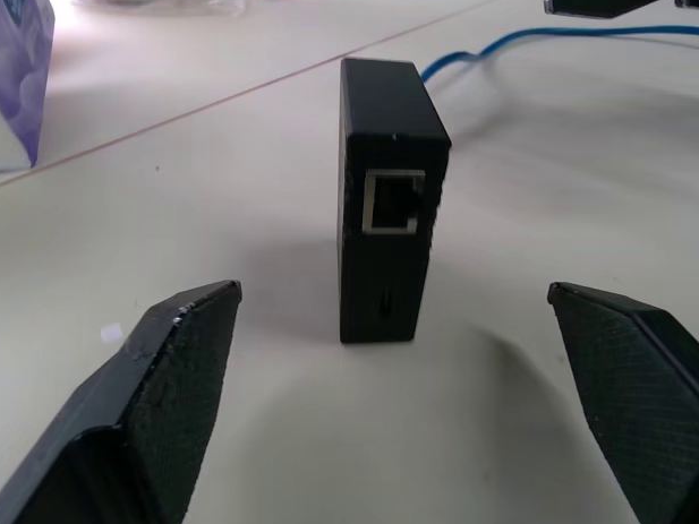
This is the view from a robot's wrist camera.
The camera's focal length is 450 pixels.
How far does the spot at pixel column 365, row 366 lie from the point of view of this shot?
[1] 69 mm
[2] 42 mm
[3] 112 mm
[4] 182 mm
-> [3] 112 mm
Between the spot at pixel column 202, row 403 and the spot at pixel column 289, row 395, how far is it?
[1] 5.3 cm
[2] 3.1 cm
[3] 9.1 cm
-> [2] 3.1 cm
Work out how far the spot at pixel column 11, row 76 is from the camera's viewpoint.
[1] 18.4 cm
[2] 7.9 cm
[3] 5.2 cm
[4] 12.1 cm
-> [1] 18.4 cm
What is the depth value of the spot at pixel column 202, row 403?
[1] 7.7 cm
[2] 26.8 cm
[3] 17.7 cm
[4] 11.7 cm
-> [1] 7.7 cm
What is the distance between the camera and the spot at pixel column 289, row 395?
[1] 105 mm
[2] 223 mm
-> [1] 105 mm
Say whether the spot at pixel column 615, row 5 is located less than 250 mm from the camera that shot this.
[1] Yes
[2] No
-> [1] Yes
